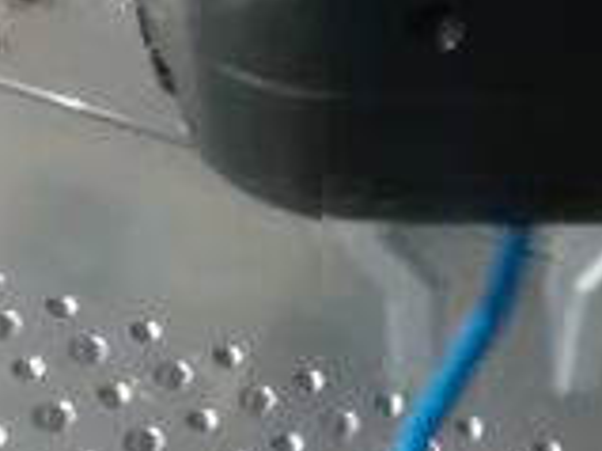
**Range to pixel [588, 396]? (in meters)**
About 0.286m.

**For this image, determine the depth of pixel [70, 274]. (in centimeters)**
28.6cm or so.

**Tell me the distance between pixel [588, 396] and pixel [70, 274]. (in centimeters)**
It comes to 13.3cm.

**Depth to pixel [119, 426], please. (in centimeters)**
It's roughly 25.7cm from the lens.

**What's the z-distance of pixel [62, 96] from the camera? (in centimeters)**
Pixel [62, 96] sits about 33.2cm away.

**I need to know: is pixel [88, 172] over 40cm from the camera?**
nope

